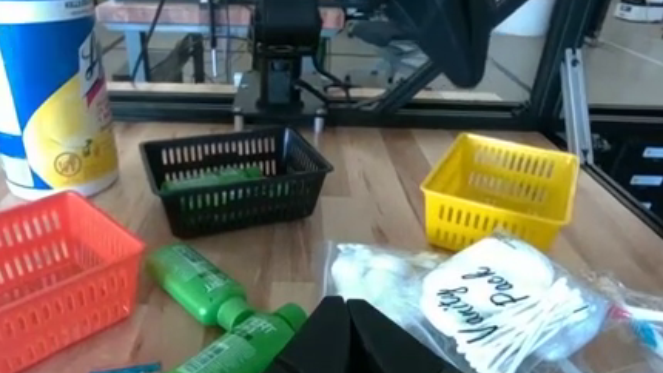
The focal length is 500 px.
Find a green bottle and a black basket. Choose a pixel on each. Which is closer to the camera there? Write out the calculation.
Green bottle: at (208, 293), depth ≈ 34.2 cm
Black basket: at (215, 208), depth ≈ 43.1 cm
Depths: 34.2 < 43.1
Closer: green bottle
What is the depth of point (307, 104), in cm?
69.1
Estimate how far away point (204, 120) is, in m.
0.690
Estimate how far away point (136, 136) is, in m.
0.643
